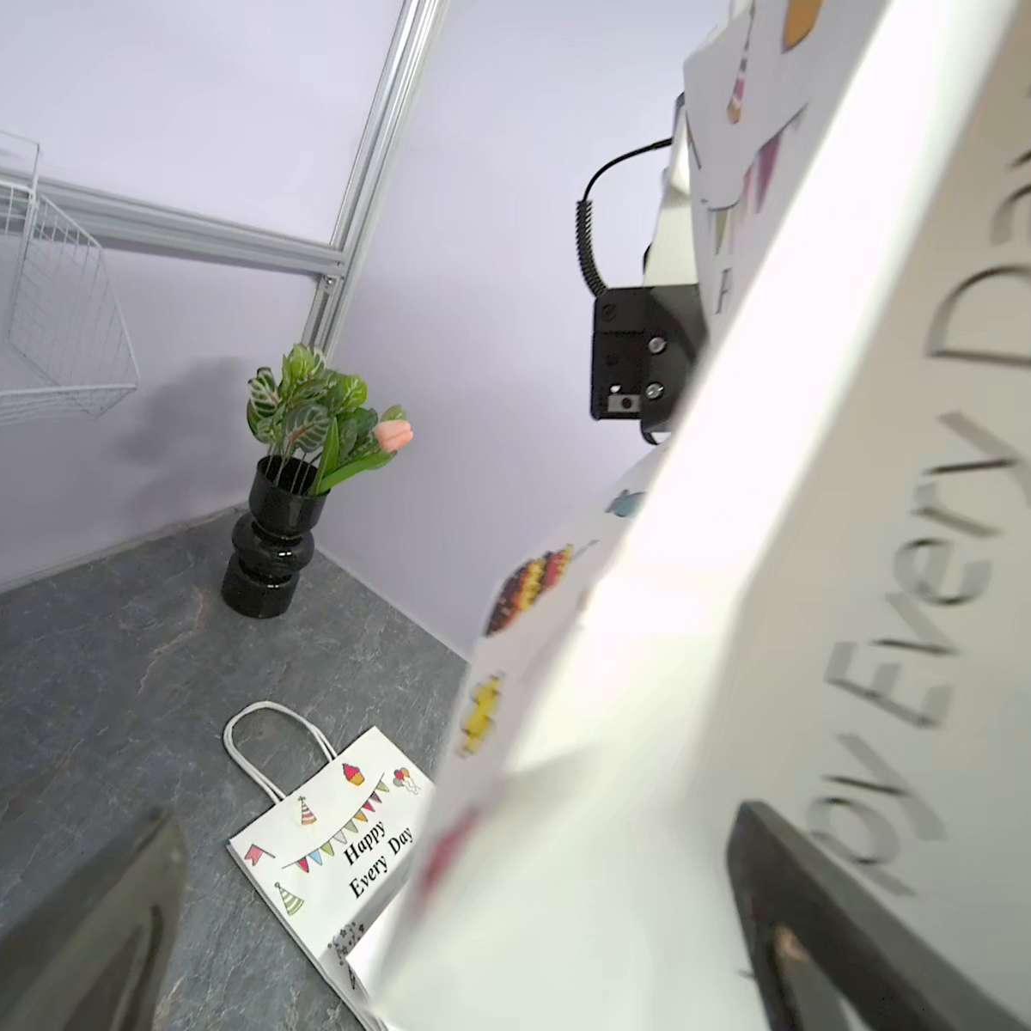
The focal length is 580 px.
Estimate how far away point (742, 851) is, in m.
0.09
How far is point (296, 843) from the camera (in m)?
0.53
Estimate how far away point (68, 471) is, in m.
0.64
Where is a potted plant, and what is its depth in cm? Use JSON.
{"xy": [326, 438], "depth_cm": 67.9}
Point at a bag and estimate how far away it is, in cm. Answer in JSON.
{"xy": [320, 853], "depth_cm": 52.9}
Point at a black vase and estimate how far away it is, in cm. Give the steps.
Position in the image: (274, 546)
Endpoints: (257, 617), (291, 459)
Apparent size = √((291 - 257)² + (617 - 459)²) = 162 px
True size ≈ 19.5 cm
Distance from the camera = focal length · true size / apparent size = 580 · 19.5 / 162 = 69.8 cm
